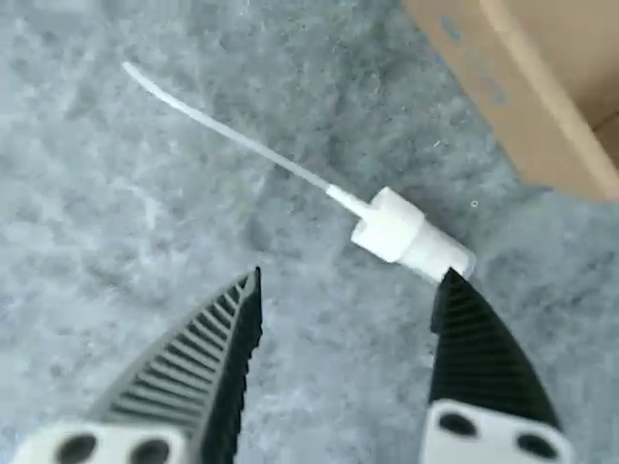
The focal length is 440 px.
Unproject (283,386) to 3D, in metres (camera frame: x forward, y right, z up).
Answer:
(0.180, -0.010, -0.062)

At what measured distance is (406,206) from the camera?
0.497 feet

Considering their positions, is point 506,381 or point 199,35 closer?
point 506,381

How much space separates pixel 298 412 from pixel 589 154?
0.461ft

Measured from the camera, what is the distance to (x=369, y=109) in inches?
6.06

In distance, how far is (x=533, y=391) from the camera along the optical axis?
84 mm

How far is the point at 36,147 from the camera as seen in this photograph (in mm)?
167

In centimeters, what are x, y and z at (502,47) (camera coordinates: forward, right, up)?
(10.5, 4.6, 4.5)

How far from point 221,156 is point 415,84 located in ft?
0.241

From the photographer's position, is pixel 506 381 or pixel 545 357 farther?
pixel 545 357

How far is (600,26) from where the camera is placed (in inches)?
5.62

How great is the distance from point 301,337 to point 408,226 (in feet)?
0.206

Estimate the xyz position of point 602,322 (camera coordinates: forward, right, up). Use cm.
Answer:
(16.4, 11.0, -3.3)

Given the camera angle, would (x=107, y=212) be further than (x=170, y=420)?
Yes

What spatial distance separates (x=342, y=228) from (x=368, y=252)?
1.3cm

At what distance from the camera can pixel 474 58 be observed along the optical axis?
12.5cm

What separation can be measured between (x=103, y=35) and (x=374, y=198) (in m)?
0.113

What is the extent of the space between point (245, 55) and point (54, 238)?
0.340ft

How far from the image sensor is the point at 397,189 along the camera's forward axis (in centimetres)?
16.0

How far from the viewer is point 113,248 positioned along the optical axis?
17.3cm

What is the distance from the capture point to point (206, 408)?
8.2cm
